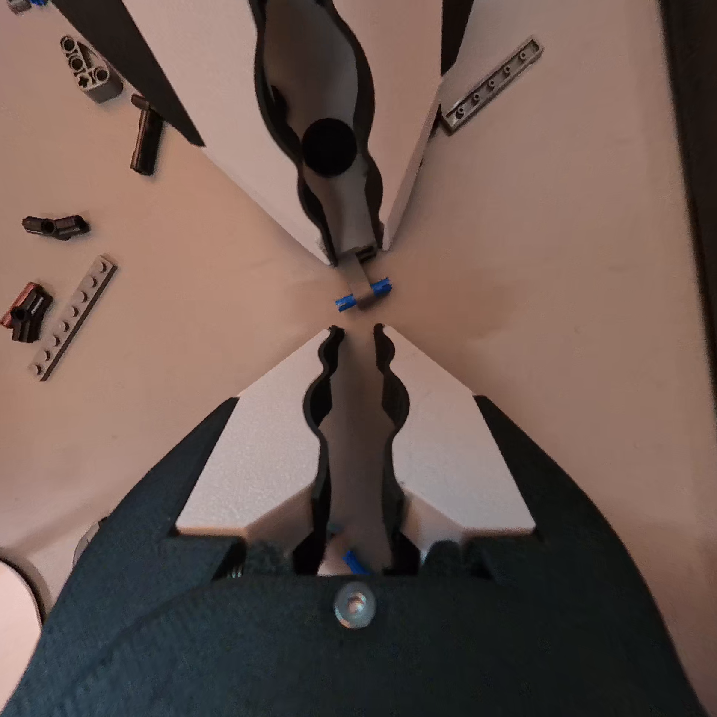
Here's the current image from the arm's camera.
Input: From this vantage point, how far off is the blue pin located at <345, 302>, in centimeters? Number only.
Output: 14
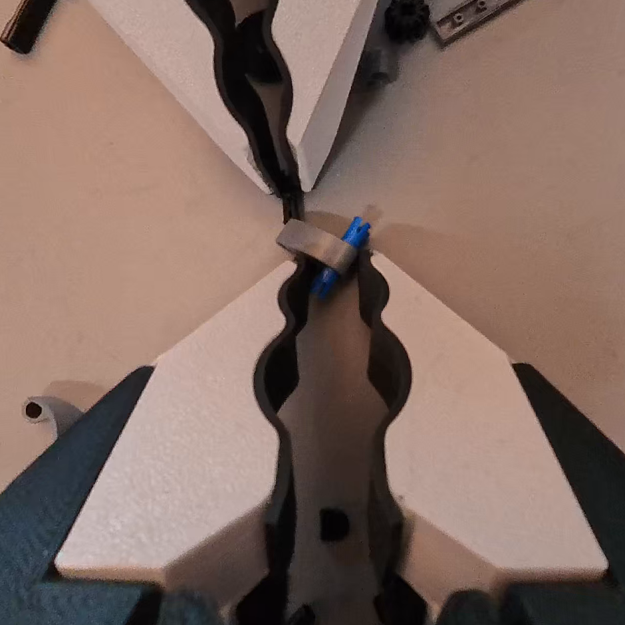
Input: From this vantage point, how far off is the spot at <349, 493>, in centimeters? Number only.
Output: 15
